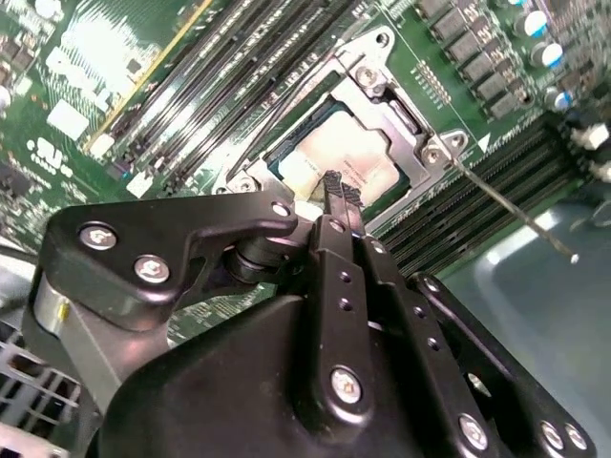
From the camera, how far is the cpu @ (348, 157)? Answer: Estimated at 16.2 cm.
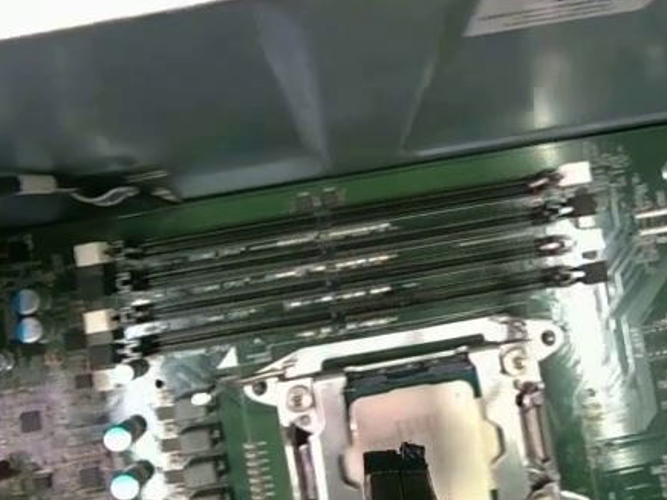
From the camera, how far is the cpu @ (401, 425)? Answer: Estimated at 18.7 cm.
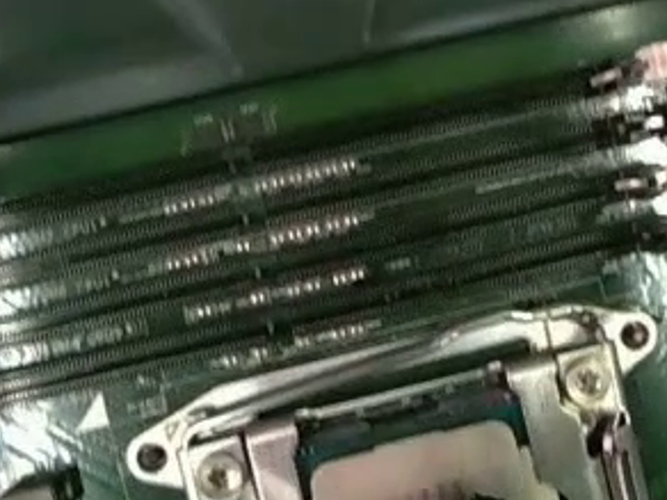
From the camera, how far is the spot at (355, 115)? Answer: Estimated at 17.0 cm.
